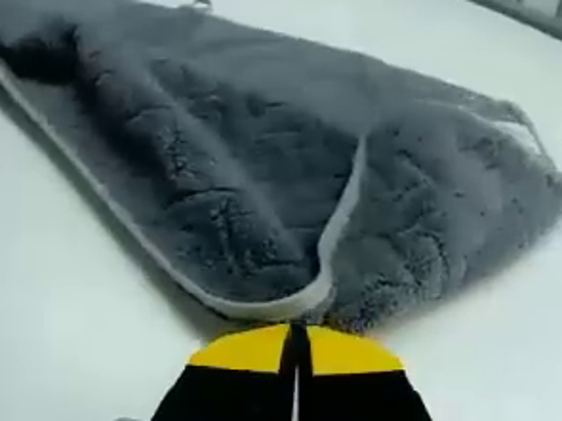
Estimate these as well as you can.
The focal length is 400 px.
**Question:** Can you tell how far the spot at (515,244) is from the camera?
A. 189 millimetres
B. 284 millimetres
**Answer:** A.

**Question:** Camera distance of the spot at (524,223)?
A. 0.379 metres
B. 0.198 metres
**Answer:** B.

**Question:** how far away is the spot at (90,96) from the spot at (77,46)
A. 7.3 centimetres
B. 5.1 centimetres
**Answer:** B.

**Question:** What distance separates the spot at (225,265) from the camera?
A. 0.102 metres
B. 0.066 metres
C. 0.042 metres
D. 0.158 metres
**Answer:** D.

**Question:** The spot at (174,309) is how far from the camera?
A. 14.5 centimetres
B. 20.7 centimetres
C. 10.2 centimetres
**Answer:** A.

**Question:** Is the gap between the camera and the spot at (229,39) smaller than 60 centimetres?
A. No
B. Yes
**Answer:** B.

